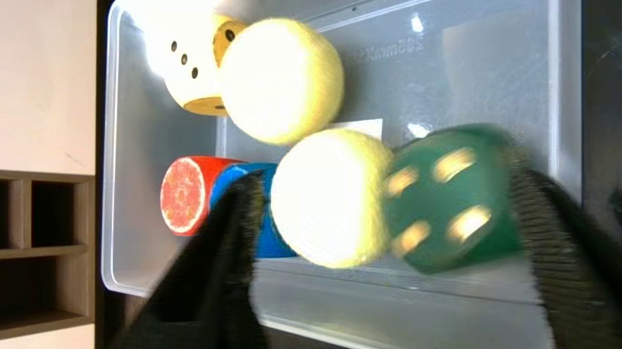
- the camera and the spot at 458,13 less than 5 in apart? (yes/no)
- No.
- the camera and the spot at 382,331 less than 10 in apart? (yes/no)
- Yes.
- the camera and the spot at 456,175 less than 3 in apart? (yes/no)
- No.
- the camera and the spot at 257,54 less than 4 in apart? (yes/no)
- No.
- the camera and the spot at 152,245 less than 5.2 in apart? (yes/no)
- No.
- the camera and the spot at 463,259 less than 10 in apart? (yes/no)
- Yes.
